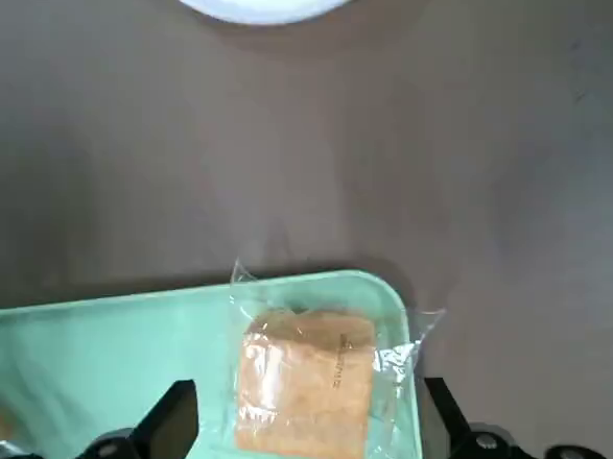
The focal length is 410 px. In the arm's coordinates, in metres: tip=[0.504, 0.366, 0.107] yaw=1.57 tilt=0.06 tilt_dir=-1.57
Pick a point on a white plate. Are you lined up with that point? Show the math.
White plate: at (235, 5)
Going straight down, the gripper lands at: (328, 323)
Offset right in the image ≈ -0.054 m
Offset up in the image ≈ 0.181 m
Image right, in the arm's axes = (cos(yaw), sin(yaw)) = (cos(1.57), sin(1.57)) = (0.001, 1.000)
Image up, in the arm's axes = (-sin(yaw), cos(yaw)) = (-1.000, 0.001)
Move = offset right × image right + offset up × image up = -0.054 × (0.001, 1.000) + 0.181 × (-1.000, 0.001) = (-0.181, -0.054) m
Goal = tip + move = (0.504, 0.366) + (-0.181, -0.054) = (0.323, 0.312) m
Length of the move = √((-0.181)² + (-0.054)²) = 0.189 m
Lined up (within 0.02 m)? 0.189 ≥ 0.02, so no
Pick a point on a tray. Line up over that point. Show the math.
Tray: at (87, 365)
Going straight down, the gripper lands at: (328, 323)
Offset right in the image ≈ -0.165 m
Offset up in the image ≈ -0.040 m
Image right, in the arm's axes = (cos(yaw), sin(yaw)) = (cos(1.57), sin(1.57)) = (0.001, 1.000)
Image up, in the arm's axes = (-sin(yaw), cos(yaw)) = (-1.000, 0.001)
Move = offset right × image right + offset up × image up = -0.165 × (0.001, 1.000) + (-0.040) × (-1.000, 0.001) = (0.040, -0.165) m
Goal = tip + move = (0.504, 0.366) + (0.040, -0.165) = (0.544, 0.201) m
Length of the move = √(0.040² + (-0.165)²) = 0.170 m
Already lined up (within 0.02 m)? 0.170 ≥ 0.02, so no
